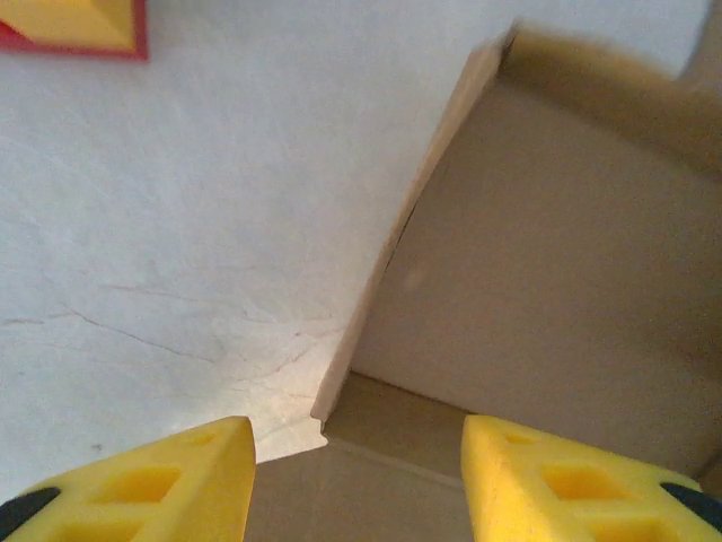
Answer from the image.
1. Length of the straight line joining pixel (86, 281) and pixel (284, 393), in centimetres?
Just about 10 centimetres.
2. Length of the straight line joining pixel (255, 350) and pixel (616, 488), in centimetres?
Just about 16 centimetres.
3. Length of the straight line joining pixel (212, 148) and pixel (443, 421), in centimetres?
Just about 16 centimetres.
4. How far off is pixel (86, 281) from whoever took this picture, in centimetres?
Around 18 centimetres.
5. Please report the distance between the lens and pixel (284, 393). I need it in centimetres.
I'd say 20 centimetres.
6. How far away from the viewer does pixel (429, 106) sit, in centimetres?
Pixel (429, 106) sits about 19 centimetres away.
